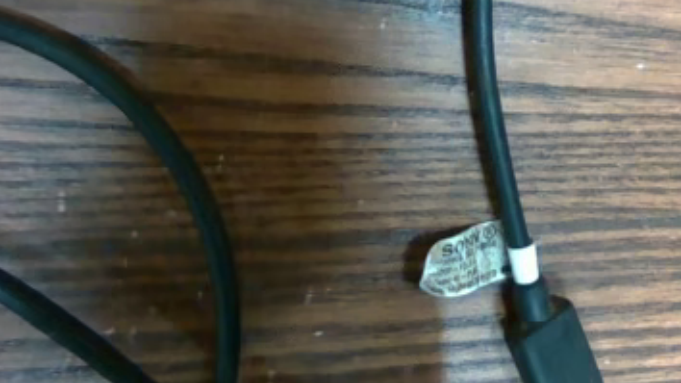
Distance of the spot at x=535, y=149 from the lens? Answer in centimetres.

9.4

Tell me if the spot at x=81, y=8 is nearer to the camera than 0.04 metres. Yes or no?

No

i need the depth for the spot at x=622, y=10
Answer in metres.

0.090

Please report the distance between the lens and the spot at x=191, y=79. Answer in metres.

0.087

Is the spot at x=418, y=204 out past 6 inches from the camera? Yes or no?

No

